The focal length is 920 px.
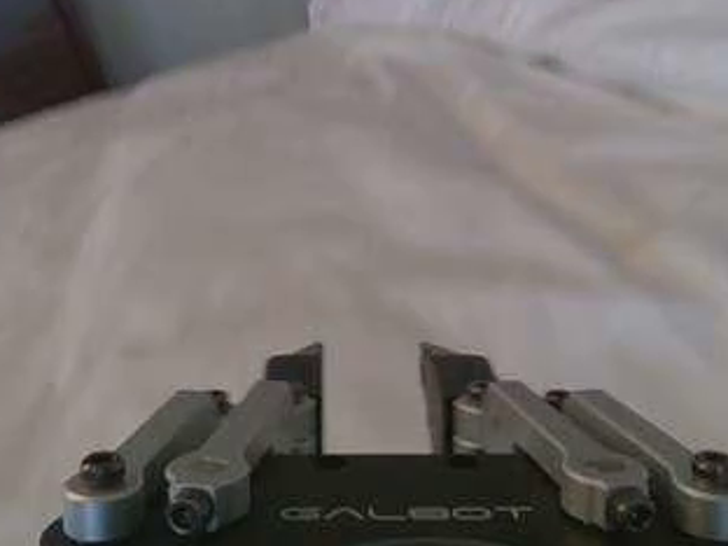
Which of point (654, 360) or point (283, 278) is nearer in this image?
point (654, 360)

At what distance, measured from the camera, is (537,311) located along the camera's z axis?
15.58 inches

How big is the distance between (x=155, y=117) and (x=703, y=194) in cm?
70.4

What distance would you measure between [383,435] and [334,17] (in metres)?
0.999

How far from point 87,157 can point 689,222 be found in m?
0.665

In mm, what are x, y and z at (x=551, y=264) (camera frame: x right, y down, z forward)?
(85, -5, 423)

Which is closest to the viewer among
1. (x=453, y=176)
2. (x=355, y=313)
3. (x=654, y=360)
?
(x=654, y=360)

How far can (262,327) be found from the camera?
1.485 feet

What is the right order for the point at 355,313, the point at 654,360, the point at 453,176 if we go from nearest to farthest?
the point at 654,360
the point at 355,313
the point at 453,176

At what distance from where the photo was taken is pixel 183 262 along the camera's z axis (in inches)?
21.59

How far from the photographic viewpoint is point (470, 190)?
525 mm

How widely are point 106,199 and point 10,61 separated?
2145 mm

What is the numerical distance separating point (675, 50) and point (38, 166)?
663 mm

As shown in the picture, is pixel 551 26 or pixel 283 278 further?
pixel 551 26

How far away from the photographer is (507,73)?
697 mm

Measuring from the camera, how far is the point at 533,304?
402mm

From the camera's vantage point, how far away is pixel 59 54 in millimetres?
2644

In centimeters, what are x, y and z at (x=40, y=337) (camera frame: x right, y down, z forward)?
(-18.6, 3.6, 52.6)

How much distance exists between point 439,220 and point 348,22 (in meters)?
0.759

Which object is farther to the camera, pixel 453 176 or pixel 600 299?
pixel 453 176

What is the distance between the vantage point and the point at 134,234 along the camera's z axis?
24.34 inches

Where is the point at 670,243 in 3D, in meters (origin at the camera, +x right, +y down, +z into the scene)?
(0.133, -0.013, 0.402)

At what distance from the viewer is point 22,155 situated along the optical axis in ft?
3.306
